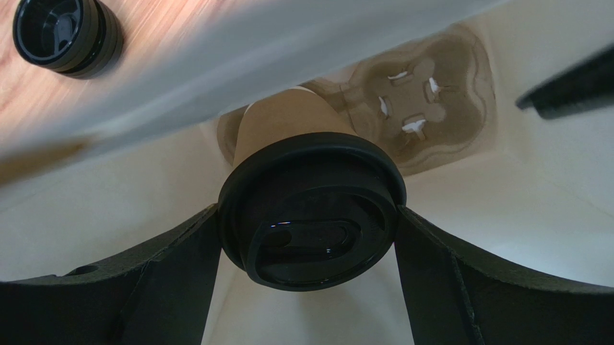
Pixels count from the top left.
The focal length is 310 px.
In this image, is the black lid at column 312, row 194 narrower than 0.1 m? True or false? True.
